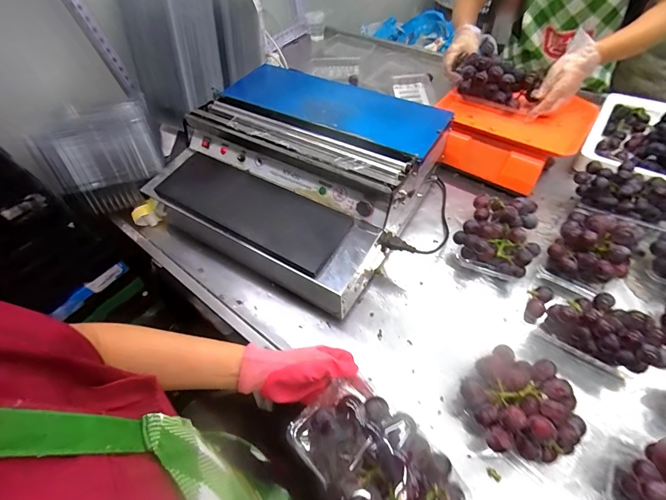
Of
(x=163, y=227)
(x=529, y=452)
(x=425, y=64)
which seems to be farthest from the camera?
(x=425, y=64)

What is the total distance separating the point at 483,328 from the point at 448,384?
123 millimetres

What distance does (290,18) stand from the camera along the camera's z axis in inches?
47.45

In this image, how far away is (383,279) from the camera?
0.639m

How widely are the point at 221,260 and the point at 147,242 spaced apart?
184 mm

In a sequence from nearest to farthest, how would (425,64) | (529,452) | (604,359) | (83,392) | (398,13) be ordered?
(83,392) < (529,452) < (604,359) < (425,64) < (398,13)

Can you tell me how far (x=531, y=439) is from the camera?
424 millimetres

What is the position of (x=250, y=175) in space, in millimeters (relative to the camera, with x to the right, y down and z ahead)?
(-167, -151, 678)

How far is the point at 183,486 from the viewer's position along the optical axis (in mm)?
178

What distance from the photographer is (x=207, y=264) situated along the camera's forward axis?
684 millimetres

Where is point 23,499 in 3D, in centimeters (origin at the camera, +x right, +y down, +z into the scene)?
(-12.0, 9.7, 13.1)

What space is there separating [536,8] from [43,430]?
1.098 metres

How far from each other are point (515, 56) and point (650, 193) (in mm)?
542

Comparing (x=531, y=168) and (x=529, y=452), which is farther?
(x=531, y=168)

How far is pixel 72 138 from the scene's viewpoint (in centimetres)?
63.7

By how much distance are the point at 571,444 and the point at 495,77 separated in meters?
0.647

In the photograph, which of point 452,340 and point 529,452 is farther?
point 452,340

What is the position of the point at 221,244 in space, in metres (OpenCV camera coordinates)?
(-0.231, -0.011, 0.697)

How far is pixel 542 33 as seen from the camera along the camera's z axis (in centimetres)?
82.5

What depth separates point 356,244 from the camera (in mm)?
568

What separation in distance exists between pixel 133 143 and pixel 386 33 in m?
0.947

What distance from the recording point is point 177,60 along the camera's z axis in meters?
0.775

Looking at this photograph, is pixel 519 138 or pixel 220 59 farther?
pixel 220 59
